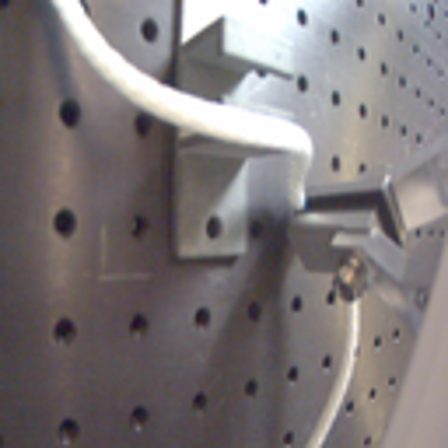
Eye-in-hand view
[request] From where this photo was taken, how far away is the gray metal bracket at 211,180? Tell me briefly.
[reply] The depth is 5.0 inches.
